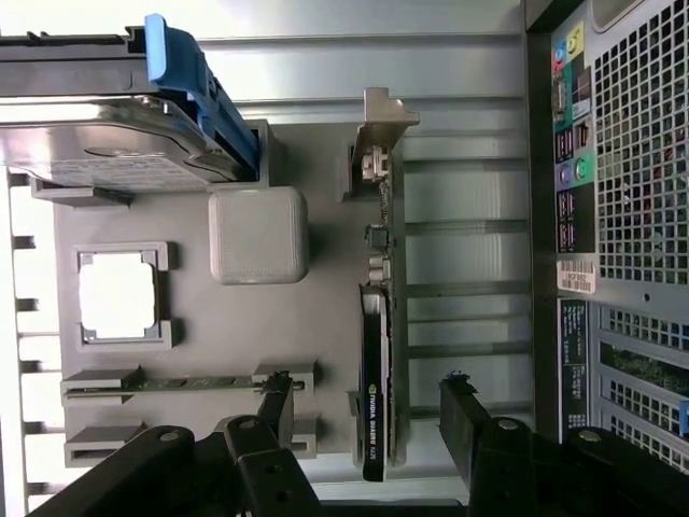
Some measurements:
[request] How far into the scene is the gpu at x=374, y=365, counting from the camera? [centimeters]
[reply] 19.1 cm.
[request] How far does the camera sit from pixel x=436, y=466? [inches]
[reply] 10.8 in.
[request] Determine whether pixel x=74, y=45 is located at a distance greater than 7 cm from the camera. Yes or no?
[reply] Yes.
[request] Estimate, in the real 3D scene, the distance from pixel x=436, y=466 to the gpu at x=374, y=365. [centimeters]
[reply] 12.8 cm.
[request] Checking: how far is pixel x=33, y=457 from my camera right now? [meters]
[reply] 0.272 m.
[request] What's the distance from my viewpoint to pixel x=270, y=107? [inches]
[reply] 10.5 in.
